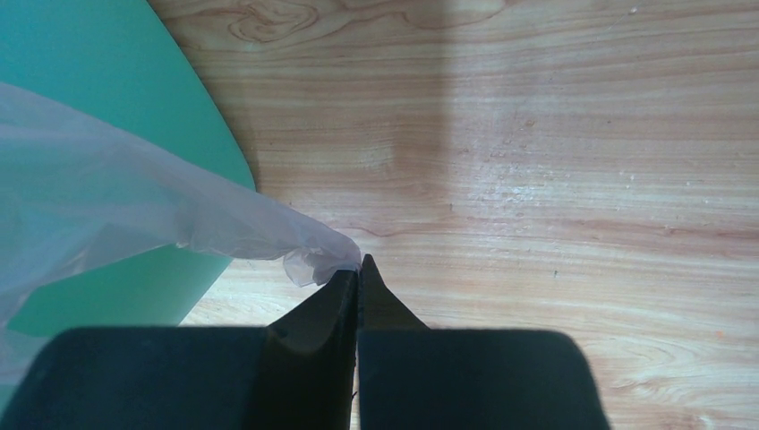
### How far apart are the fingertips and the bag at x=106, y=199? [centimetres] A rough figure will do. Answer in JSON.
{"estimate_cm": 10}

